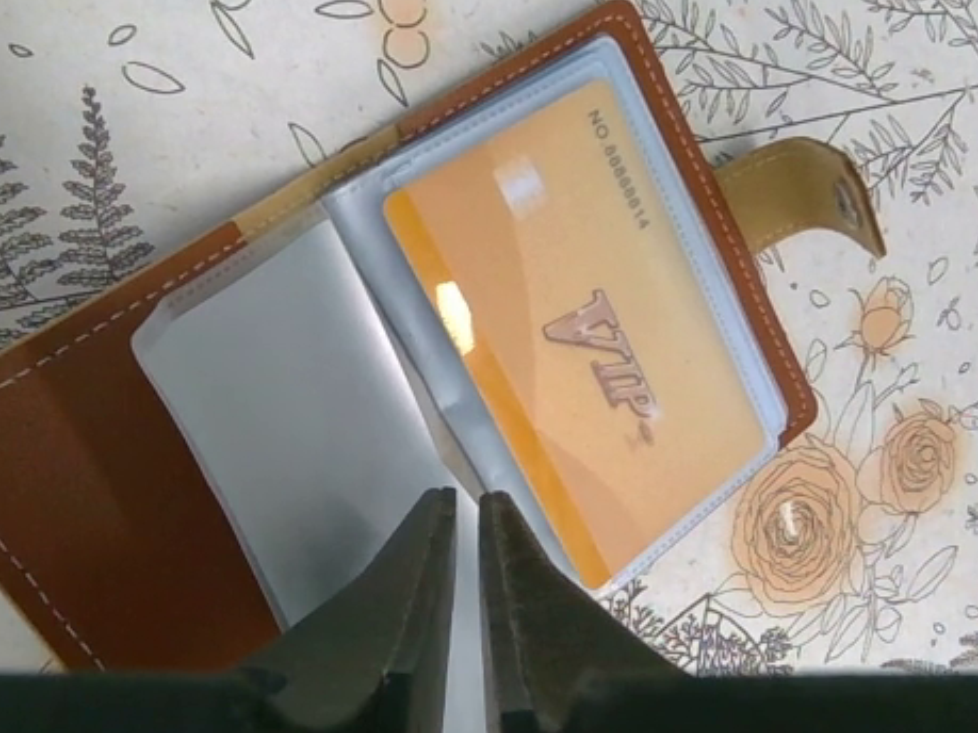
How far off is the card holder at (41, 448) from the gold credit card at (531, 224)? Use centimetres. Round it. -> Approx. 9 cm.
